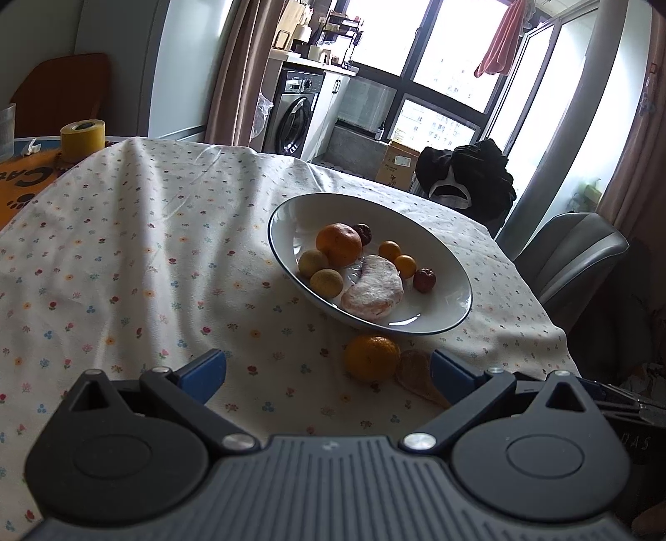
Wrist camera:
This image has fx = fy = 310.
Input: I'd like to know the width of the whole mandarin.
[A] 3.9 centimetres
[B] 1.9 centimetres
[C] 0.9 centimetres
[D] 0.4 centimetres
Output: [A]
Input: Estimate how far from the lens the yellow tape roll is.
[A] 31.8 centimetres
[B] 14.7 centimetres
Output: [A]
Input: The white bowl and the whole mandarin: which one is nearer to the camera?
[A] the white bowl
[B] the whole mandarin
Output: [B]
